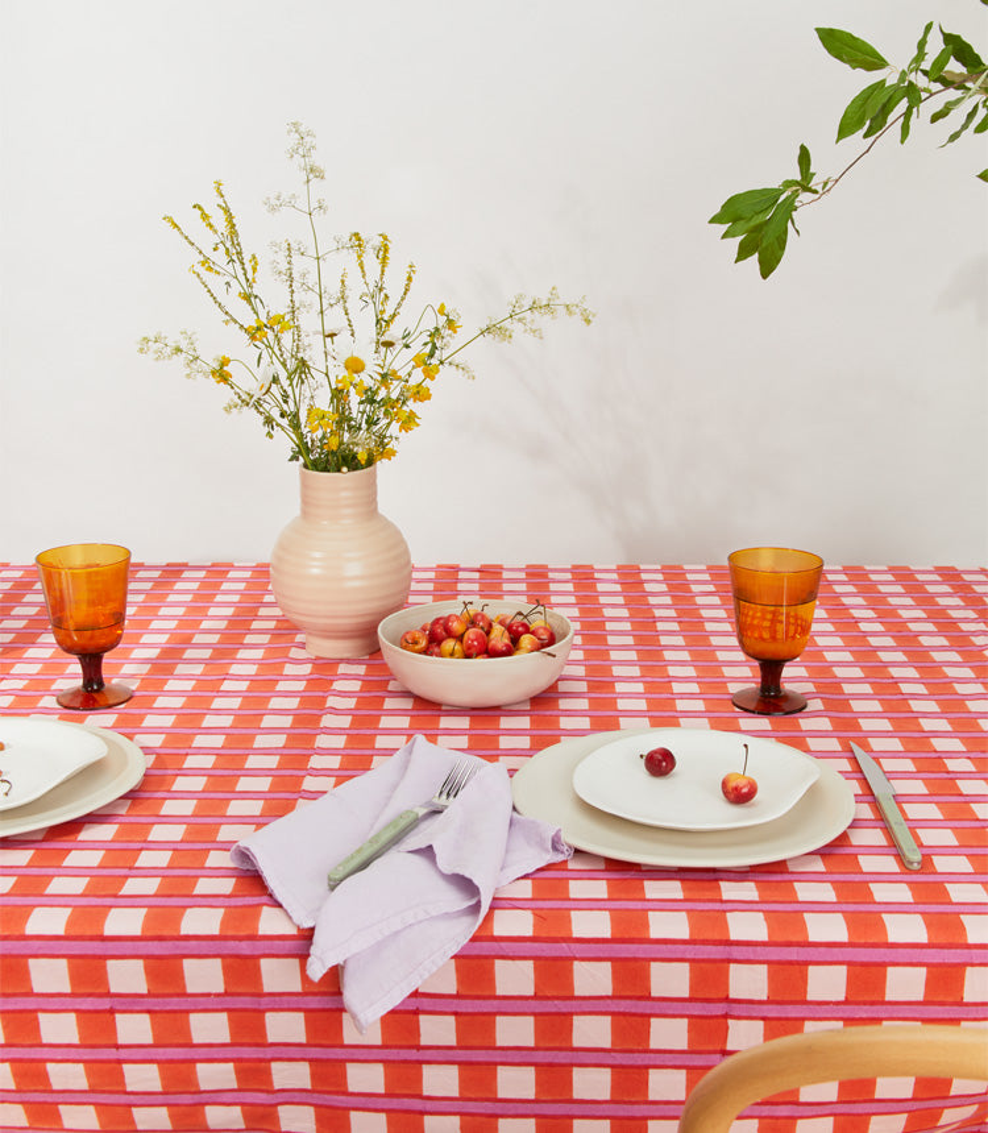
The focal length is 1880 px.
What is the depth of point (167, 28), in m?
2.49
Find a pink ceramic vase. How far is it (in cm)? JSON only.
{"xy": [340, 564], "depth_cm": 185.0}
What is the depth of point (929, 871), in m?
1.45
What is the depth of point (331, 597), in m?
1.83
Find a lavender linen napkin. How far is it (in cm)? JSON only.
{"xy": [403, 880], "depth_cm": 141.9}
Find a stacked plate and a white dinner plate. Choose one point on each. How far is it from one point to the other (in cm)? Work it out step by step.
Stacked plate: pixel (685, 797), depth ≈ 152.1 cm
White dinner plate: pixel (675, 845), depth ≈ 146.1 cm
Offset across the image ≈ 3.3 cm
Depth offset = 152.1 − 146.1 = 6.0 cm
Straight-line distance = √(offset across the image² + depth offset²) = √(3.3² + 6.0²) = 6.8 cm
